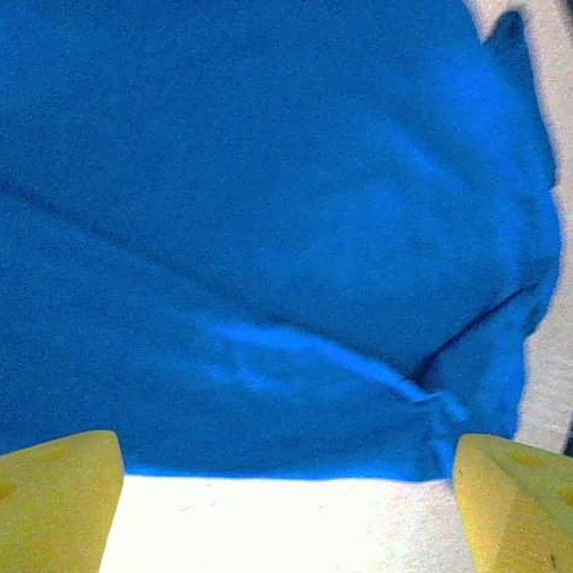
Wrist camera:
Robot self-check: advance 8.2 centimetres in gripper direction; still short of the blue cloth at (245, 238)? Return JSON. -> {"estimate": true}
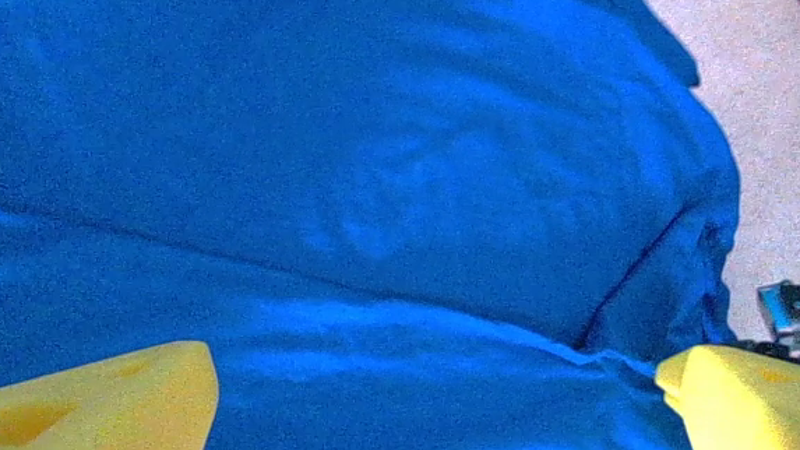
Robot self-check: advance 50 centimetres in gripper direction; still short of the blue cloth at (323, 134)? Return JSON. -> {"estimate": false}
